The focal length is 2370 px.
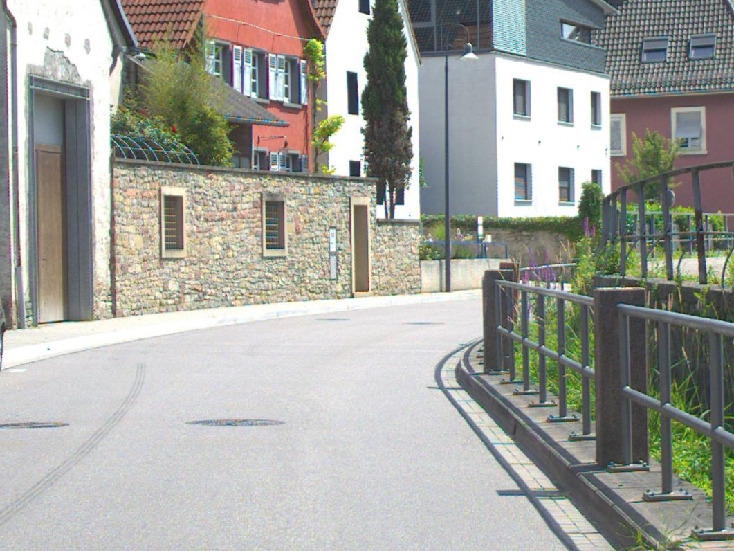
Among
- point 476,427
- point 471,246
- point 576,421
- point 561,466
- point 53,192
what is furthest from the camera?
point 471,246

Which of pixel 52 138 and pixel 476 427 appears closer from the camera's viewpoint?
pixel 476 427

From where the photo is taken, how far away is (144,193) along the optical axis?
44.6 meters

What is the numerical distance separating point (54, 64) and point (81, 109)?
296 cm

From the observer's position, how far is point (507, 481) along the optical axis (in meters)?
15.5

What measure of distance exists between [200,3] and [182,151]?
681 cm

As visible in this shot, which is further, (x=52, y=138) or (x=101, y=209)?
(x=101, y=209)

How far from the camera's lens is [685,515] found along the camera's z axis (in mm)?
12271

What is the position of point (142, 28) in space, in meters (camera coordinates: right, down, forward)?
(-4.87, -5.33, 51.57)

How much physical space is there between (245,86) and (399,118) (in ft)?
34.9

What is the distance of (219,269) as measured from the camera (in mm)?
48597

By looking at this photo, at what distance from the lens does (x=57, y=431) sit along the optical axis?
19108mm

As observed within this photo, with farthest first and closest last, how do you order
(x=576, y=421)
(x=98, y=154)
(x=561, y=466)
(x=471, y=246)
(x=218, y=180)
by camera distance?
(x=471, y=246) > (x=218, y=180) > (x=98, y=154) > (x=576, y=421) > (x=561, y=466)

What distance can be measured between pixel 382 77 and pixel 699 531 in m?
54.5

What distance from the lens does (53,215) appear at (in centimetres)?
3988

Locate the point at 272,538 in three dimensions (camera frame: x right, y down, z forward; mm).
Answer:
(-493, 1361, 12345)

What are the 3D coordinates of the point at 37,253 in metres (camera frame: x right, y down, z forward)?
(-5.39, -0.36, 38.88)

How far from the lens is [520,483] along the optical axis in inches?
606

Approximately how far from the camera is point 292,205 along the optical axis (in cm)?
5324

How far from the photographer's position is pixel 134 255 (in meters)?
44.3

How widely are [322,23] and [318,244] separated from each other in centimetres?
922

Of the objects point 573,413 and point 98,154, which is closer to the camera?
point 573,413

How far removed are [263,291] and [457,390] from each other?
25.9m
